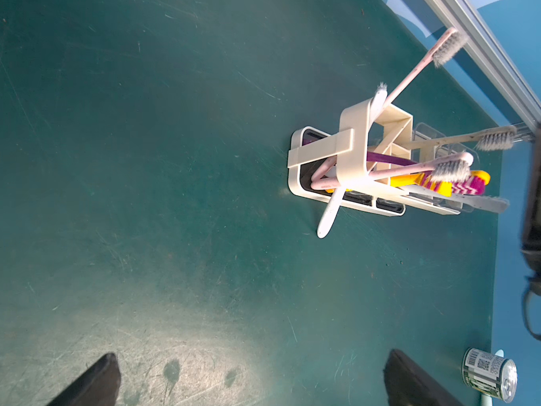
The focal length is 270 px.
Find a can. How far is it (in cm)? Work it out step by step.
Pixel: (490, 376)
Edges: (483, 392), (496, 355)
Size in pixels = √((496 - 483)² + (392 - 355)²) = 39 px
Physical size ≈ 7.1 cm
Distance = focal length · physical size / size in pixels = 270 · 7.1 / 39 = 49.2 cm
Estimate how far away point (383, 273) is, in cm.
42.4
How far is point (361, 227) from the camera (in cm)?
40.0
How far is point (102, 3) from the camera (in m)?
0.235
